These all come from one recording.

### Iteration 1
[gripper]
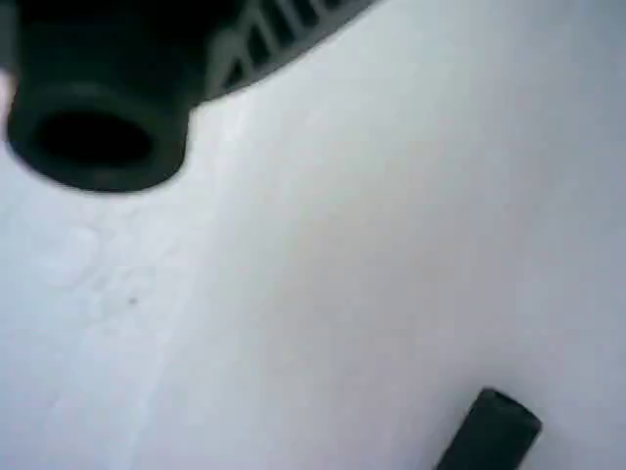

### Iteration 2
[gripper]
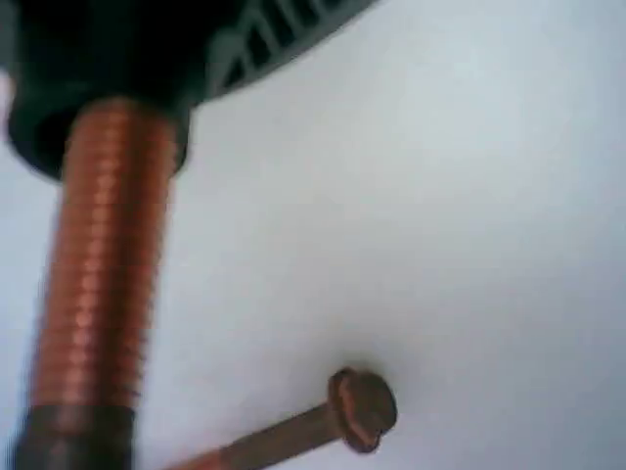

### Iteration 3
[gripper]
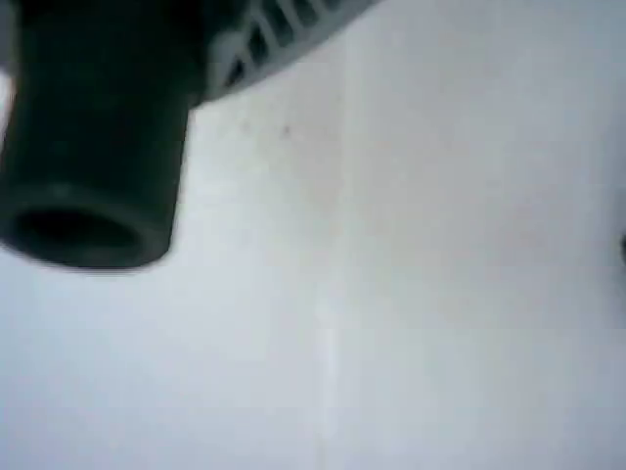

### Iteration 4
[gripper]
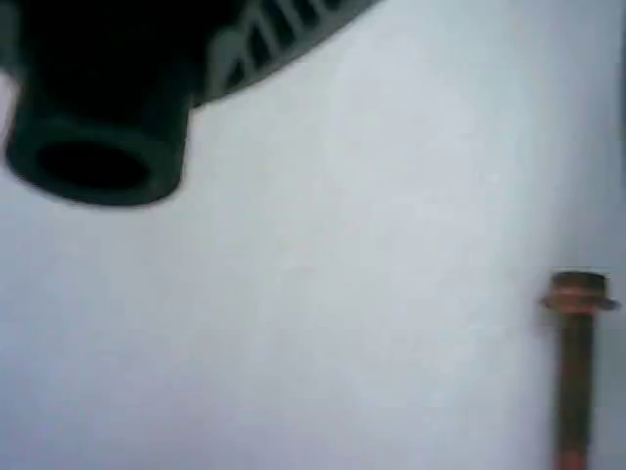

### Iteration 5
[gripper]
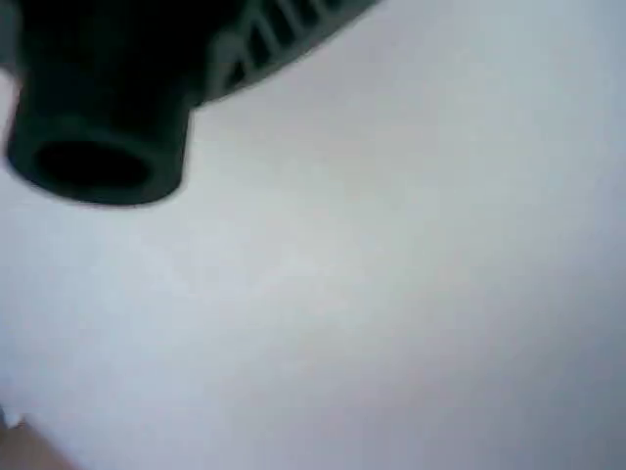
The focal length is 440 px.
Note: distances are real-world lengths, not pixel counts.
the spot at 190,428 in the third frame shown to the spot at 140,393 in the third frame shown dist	0.032 m
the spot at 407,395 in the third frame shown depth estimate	0.221 m
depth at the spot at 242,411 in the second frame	0.171 m
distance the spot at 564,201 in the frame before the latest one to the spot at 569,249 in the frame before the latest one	0.026 m
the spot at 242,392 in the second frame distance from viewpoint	0.172 m
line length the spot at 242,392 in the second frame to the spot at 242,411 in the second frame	0.007 m
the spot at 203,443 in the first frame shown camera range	0.234 m
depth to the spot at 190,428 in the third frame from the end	0.215 m
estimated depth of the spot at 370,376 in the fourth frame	0.262 m
